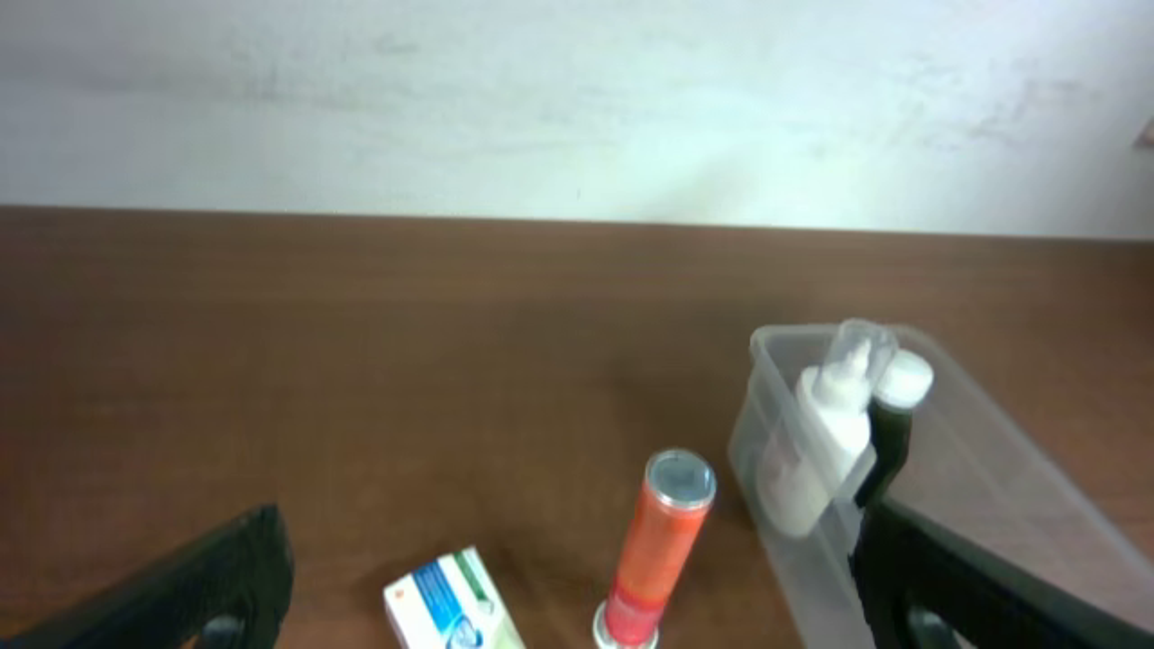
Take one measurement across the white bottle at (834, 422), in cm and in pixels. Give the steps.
Real size ≈ 13.3 cm
Endpoints: (782, 533), (880, 326)
Size in the image = √((880 − 782)² + (533 − 326)²) = 229 px
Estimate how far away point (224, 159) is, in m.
0.56
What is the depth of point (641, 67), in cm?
56.7
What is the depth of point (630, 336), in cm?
51.2
